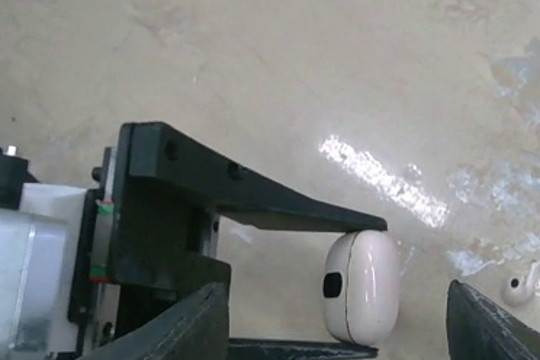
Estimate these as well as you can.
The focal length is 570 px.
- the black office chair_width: can't see any black office chair
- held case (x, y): (363, 283)
